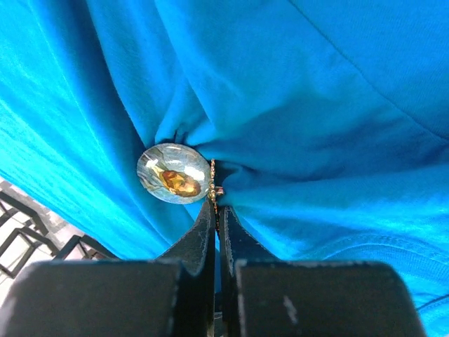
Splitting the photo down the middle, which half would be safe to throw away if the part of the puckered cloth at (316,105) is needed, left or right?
Left
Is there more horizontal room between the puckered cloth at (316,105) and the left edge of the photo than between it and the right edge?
Yes
